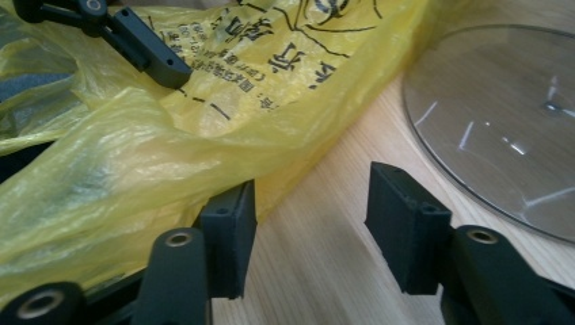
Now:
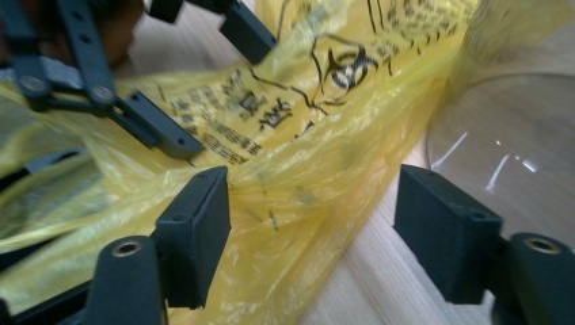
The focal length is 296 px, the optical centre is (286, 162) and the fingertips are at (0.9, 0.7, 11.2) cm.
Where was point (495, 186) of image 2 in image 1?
[466, 144]
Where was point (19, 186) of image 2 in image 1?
[8, 103]
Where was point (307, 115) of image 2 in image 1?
[288, 37]
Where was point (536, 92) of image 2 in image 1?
[514, 44]
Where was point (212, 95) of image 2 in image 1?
[201, 30]
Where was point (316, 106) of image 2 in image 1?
[298, 29]
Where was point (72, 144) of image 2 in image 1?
[60, 67]
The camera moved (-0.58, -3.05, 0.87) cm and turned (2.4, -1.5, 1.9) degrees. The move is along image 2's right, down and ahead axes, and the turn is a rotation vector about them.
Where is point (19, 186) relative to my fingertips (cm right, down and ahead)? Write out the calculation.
Match in image 1: (8, 103)
Lens distortion: small
With the camera's turn undone = (8, 103) rotated by (-2.4, 1.5, -1.9) degrees = (22, 126)
Parallax in y = 126 - 186 = -60 px
Pixels from centre = 126 - 162 = -36 px
Depth = (focal length × move down - pixels from centre × move ahead) / parallax = (296 × (-3.05) - (-36) × 0.87) / (-60) = (-902.8 - (-31.32)) / (-60) = -871.48 / (-60) = 14.5 cm
Right of the camera = (x - centre x) × depth / focal length = (19 - 286) × 14.5 / 296 = -13.1 cm
Down from the camera = (y - centre y) × depth / focal length = (186 - 162) × 14.5 / 296 = 1.2 cm
From the fingertips = (right, down, depth) - fingertips = (-13.1, 1.2, 14.5) - (0.9, 0.7, 11.2) = (-14.0, 0.5, 3.3) cm
Between the fingers? no
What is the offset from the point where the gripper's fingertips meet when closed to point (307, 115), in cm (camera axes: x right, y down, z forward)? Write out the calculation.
Match in image 1: (288, 37)
Lens distortion: small
With the camera's turn undone = (288, 37) rotated by (-2.4, 1.5, -1.9) degrees = (292, 51)
Parallax in y = 51 - 115 = -64 px
Pixels from centre = 51 - 162 = -111 px
Depth = (focal length × move down - pixels from centre × move ahead) / parallax = (296 × (-3.05) - (-111) × 0.87) / (-64) = (-902.8 - (-96.57)) / (-64) = -806.23 / (-64) = 12.6 cm
Right of the camera = (x - centre x) × depth / focal length = (307 - 286) × 12.6 / 296 = 0.9 cm
Down from the camera = (y - centre y) × depth / focal length = (115 - 162) × 12.6 / 296 = -2.0 cm
From the fingertips = (right, down, depth) - fingertips = (0.9, -2.0, 12.6) - (0.9, 0.7, 11.2) = (0.0, -2.7, 1.4) cm
Between the fingers? no
